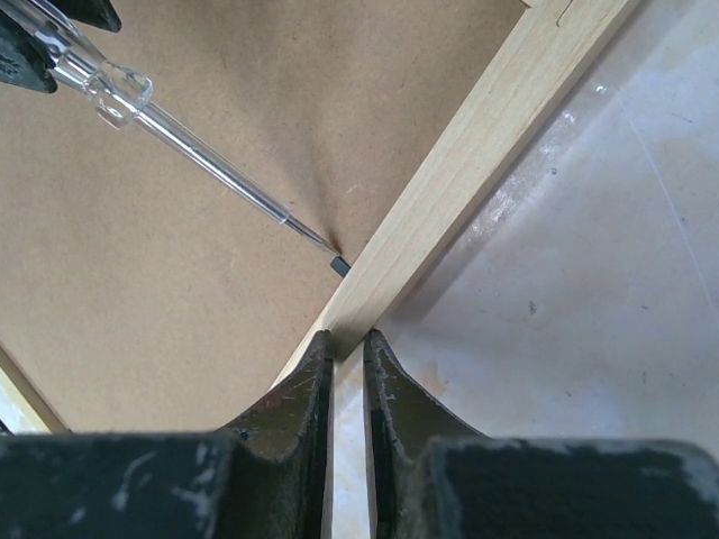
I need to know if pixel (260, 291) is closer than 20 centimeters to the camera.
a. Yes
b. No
a. Yes

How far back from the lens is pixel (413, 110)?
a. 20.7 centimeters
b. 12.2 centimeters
b. 12.2 centimeters

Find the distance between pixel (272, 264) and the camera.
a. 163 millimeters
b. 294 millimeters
a. 163 millimeters

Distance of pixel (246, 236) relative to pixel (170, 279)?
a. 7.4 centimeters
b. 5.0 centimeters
b. 5.0 centimeters

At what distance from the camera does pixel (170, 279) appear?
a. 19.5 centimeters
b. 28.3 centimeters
a. 19.5 centimeters

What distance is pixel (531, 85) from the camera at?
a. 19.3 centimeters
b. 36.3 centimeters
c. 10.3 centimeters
c. 10.3 centimeters

